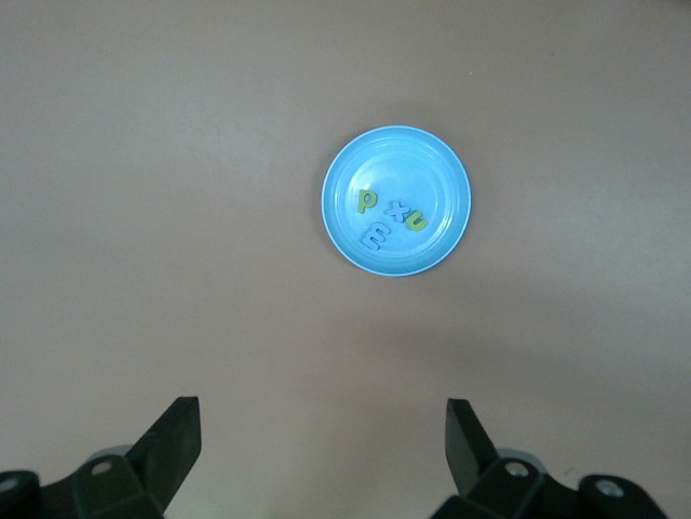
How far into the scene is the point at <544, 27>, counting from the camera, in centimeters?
54.8 cm.

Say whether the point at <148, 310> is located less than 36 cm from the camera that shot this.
No.

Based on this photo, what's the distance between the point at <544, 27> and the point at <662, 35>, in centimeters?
15.2 cm.

